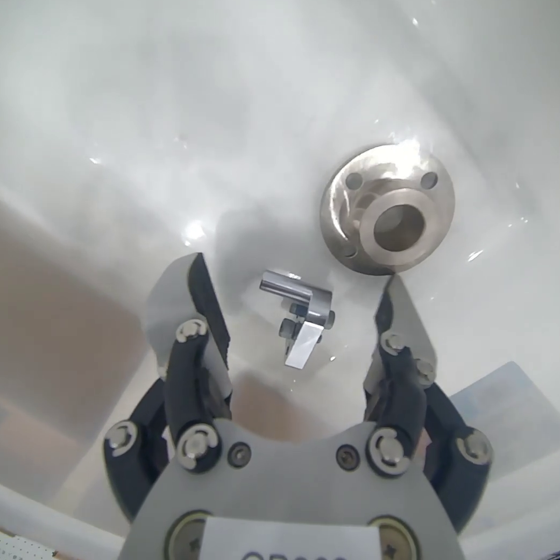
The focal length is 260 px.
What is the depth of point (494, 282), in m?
0.129
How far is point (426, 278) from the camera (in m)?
0.129
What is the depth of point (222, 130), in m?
0.101
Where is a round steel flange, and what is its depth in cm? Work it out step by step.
Location: (387, 207)
Edges: (337, 259), (437, 160)
Size in the image = √((437 − 337)² + (259 − 160)²) = 141 px
Actual size ≈ 5.8 cm
Depth = focal length × actual size ÷ size in the image = 260 × 5.8 ÷ 141 = 10.7 cm
